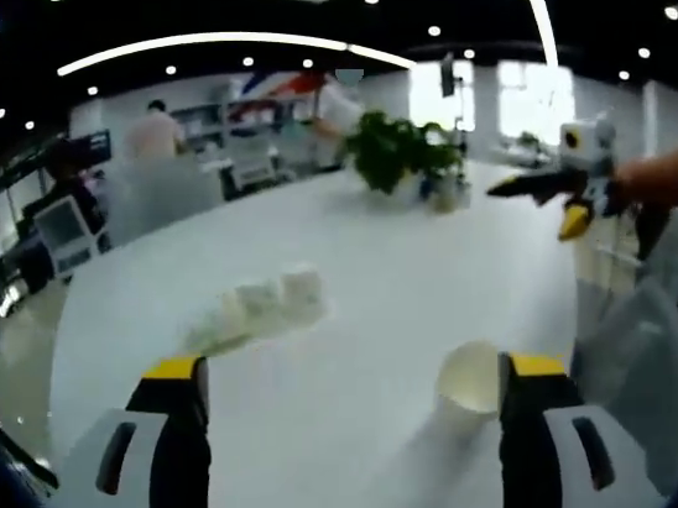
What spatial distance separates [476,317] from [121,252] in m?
1.031

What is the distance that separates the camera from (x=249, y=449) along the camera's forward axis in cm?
20.5

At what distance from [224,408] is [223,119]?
5.405 m

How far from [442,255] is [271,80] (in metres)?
5.958

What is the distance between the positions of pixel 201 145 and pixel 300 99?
8.397ft

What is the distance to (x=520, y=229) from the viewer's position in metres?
0.606

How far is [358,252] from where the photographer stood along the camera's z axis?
565mm

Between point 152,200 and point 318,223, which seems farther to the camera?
point 152,200

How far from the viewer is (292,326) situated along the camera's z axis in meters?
0.377

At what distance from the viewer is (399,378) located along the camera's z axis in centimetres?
28.1

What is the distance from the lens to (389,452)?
19.8cm

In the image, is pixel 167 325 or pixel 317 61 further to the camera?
pixel 317 61

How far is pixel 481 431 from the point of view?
19.6 centimetres

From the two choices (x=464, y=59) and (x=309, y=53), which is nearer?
(x=464, y=59)

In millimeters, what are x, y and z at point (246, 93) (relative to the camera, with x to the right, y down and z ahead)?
(-1941, -3315, 4483)

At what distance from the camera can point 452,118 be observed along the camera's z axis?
187.97 inches

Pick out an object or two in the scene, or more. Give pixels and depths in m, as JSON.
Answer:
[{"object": "lone white paper cup", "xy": [470, 385], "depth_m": 0.170}, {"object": "small bottle", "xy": [449, 195], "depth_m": 0.726}, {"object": "potted plant", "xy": [400, 150], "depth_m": 0.665}, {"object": "white table", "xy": [392, 276], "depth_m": 0.475}]

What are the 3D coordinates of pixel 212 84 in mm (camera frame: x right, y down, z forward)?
(-2524, -3294, 3934)
